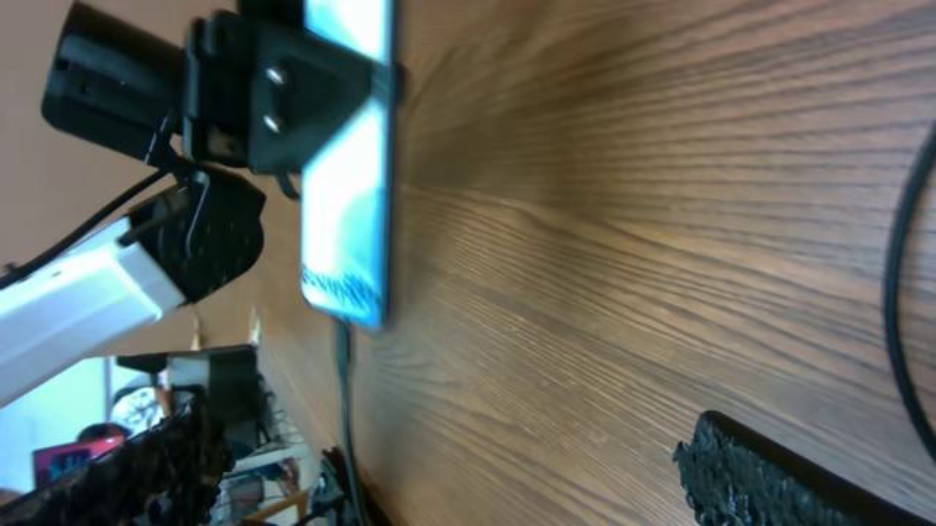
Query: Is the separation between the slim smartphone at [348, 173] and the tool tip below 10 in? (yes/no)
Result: yes
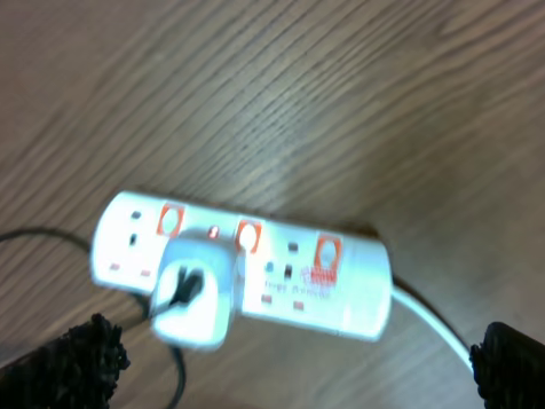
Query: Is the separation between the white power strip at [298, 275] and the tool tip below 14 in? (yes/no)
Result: yes
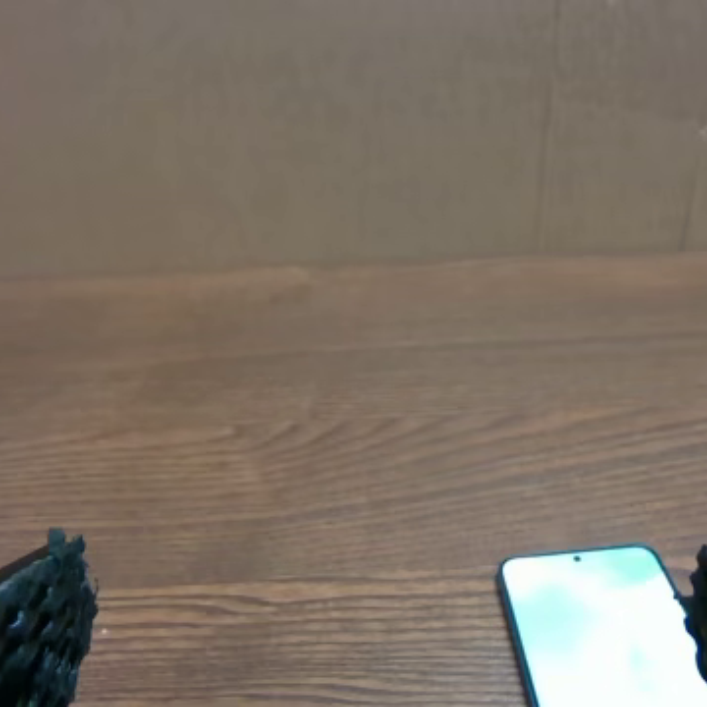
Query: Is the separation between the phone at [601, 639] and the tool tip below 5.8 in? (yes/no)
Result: no
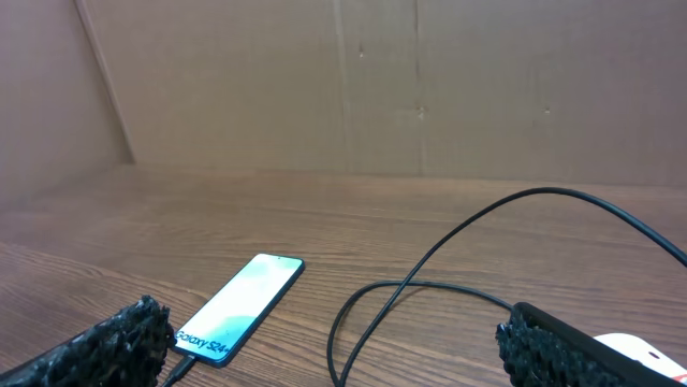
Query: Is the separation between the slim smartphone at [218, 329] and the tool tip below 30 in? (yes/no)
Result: yes
